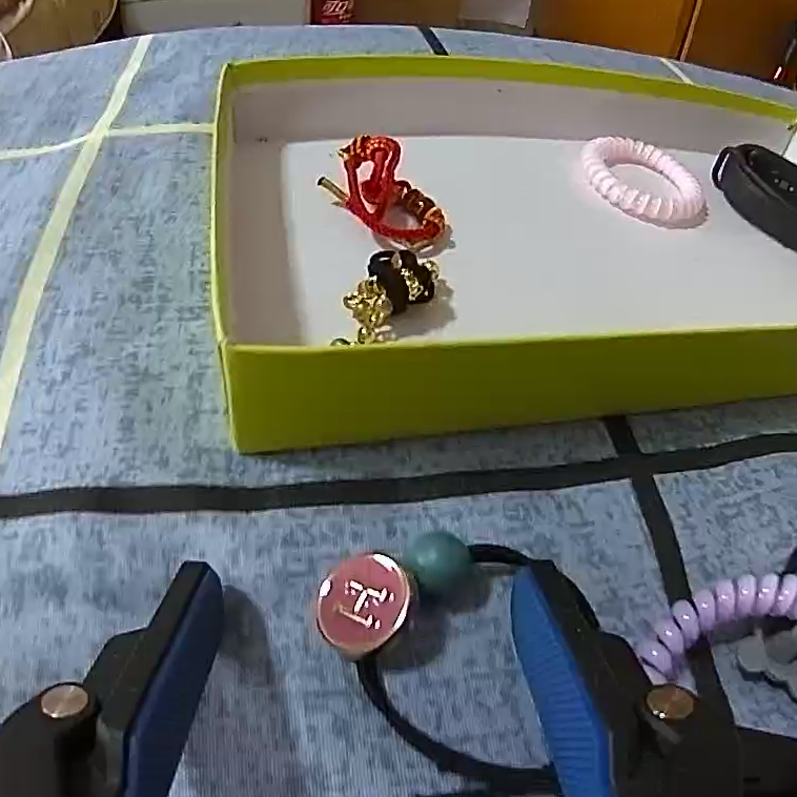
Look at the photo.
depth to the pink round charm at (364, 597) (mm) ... 116
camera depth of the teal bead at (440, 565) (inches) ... 5
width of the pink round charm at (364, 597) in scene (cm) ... 2
